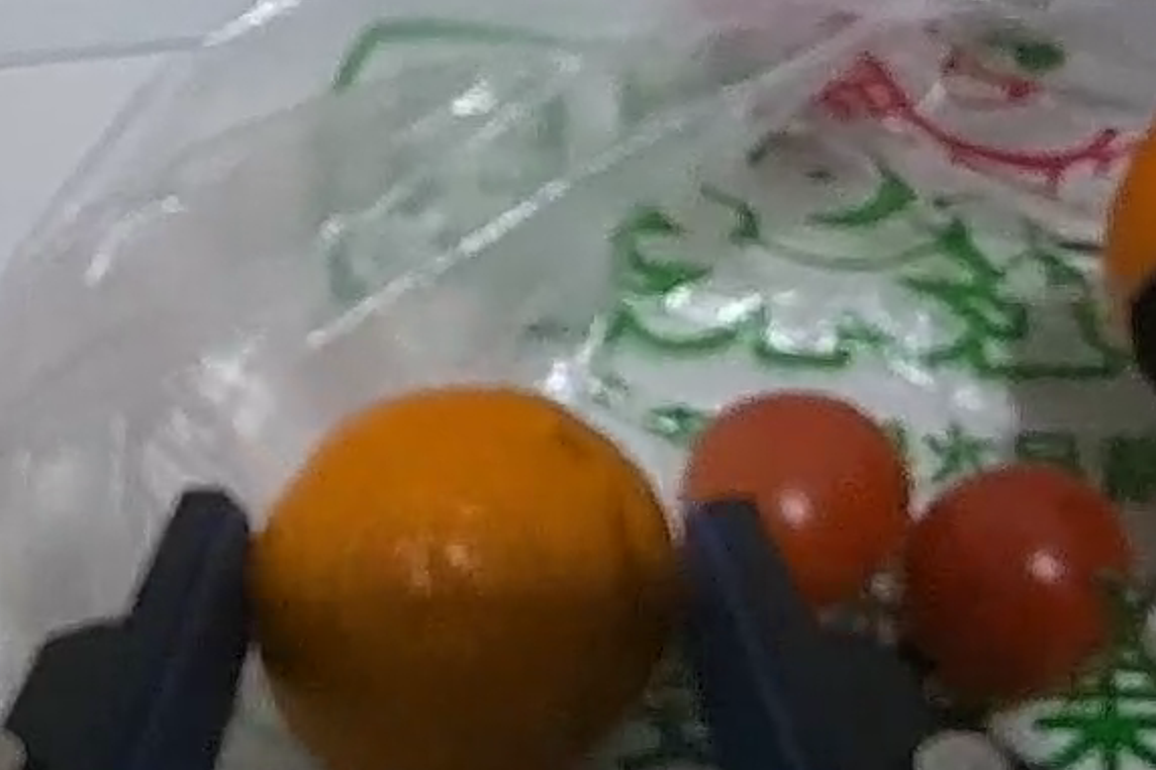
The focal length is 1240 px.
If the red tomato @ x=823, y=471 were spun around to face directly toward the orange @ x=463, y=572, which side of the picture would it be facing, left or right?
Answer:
left
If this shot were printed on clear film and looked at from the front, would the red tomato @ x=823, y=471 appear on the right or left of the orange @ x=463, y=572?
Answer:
right
